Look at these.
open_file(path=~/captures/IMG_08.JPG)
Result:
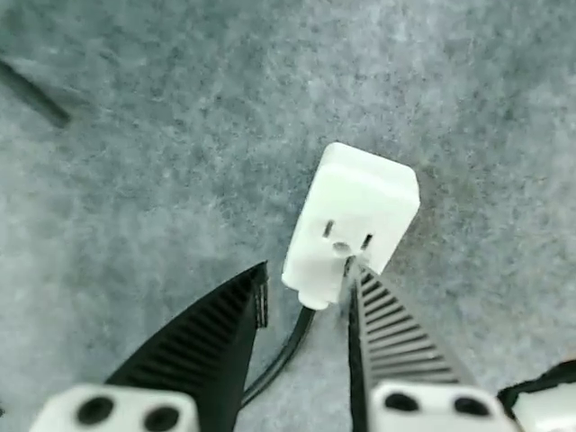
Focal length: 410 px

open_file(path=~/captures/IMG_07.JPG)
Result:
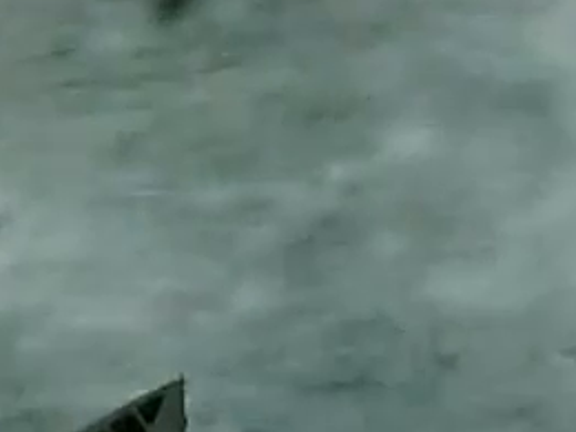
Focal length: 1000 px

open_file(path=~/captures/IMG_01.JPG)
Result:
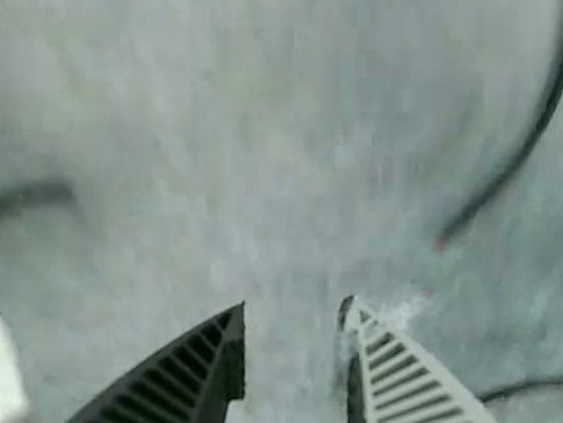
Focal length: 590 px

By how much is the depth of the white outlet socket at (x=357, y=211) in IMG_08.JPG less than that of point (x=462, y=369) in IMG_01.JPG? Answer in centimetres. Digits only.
11.7
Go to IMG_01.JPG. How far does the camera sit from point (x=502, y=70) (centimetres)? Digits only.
23.2
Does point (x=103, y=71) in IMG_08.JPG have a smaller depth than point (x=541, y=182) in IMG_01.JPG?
Yes.
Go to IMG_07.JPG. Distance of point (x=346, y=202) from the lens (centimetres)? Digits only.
19.1
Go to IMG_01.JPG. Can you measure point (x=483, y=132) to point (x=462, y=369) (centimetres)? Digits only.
9.4
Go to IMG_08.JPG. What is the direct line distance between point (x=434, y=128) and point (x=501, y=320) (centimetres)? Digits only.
7.9
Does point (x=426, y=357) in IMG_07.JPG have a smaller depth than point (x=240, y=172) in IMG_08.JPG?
No.
